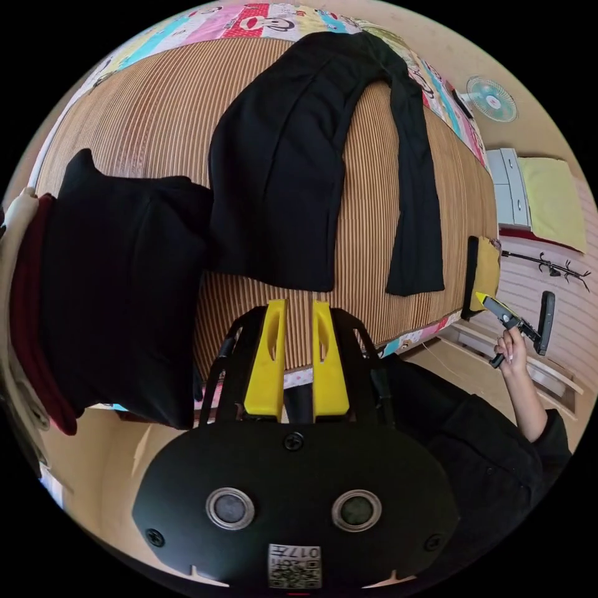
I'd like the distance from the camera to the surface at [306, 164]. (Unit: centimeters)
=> 20.8 centimeters.
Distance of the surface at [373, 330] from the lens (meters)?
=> Close to 0.334 meters.
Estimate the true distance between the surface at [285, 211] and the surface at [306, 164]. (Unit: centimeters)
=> Somewhere around 8.3 centimeters.
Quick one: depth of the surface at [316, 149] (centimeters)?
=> The depth is 20.5 centimeters.
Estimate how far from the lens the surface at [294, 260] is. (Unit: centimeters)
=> About 23.7 centimeters.
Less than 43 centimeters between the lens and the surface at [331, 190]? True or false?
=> True.
